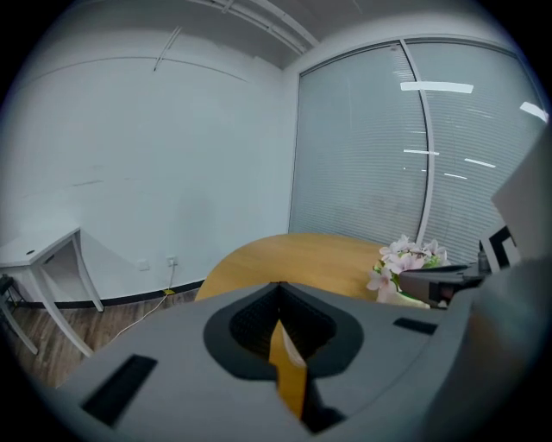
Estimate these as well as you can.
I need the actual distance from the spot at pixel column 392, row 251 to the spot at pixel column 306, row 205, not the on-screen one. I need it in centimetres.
95.0
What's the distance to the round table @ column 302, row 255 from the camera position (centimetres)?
53.3
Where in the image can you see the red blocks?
Can't see any red blocks.
